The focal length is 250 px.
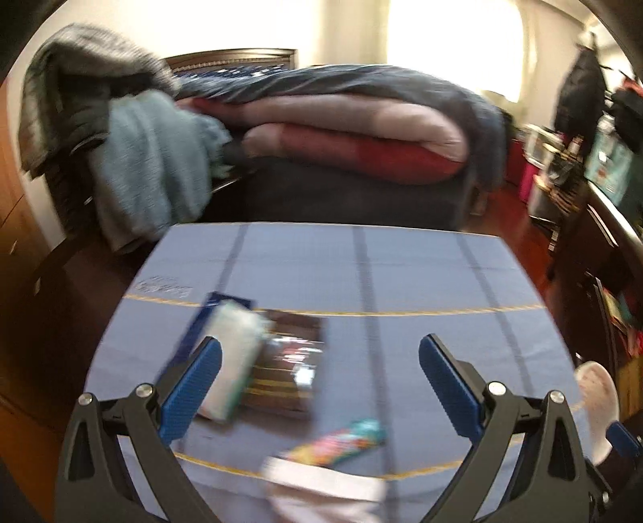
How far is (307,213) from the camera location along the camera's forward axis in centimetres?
61.9

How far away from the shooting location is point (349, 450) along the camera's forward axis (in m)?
0.140

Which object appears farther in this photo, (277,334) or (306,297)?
(306,297)

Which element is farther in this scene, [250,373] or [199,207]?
[199,207]

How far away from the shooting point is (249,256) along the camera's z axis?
0.993 ft

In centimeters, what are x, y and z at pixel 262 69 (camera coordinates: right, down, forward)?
(-50.8, -169.7, 157.0)

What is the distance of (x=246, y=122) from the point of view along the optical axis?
0.599 meters

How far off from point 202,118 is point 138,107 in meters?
0.186

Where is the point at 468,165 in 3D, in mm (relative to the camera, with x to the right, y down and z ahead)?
(291, -200, 397)

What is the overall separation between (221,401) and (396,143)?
472mm

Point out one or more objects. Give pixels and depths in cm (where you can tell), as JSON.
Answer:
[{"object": "glossy dark flat packet", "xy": [287, 368], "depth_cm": 17.1}, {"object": "pale green-edged wrapper", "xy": [233, 362], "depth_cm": 15.7}, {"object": "navy flat box", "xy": [205, 322]}]

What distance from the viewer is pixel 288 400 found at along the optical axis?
0.152 m

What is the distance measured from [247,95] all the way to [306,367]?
2.307ft

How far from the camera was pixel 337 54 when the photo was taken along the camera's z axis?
2.257 metres

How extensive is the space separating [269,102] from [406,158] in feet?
1.259

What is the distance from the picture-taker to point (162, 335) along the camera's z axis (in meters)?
0.213

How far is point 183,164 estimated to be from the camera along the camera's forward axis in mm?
453

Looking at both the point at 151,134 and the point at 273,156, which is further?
the point at 273,156
